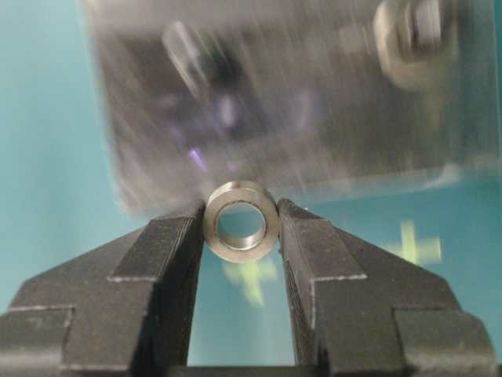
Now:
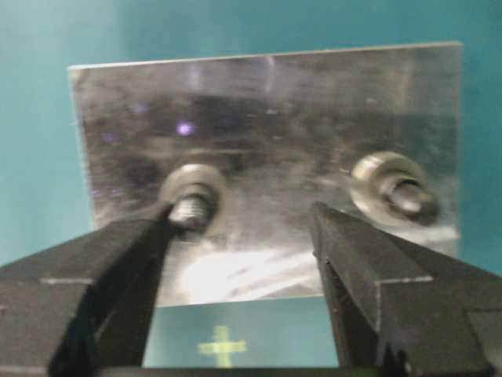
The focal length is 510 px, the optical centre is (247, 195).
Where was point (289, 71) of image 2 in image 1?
out of view
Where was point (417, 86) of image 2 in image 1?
out of view
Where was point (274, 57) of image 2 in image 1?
out of view
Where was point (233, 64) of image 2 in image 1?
out of view
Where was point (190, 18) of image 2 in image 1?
out of view
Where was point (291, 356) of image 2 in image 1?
hidden
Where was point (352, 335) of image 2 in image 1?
on the gripper
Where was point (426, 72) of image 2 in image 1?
out of view
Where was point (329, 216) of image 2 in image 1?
on the gripper
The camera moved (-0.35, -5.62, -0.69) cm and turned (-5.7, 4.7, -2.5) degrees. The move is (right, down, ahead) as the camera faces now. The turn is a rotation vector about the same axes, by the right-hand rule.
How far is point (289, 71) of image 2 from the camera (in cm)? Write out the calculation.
Same point in image 1: out of view, so can't triangulate
Estimated depth ≈ 19.1 cm
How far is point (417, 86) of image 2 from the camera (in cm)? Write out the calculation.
Same point in image 1: out of view, so can't triangulate
Estimated depth ≈ 19.5 cm
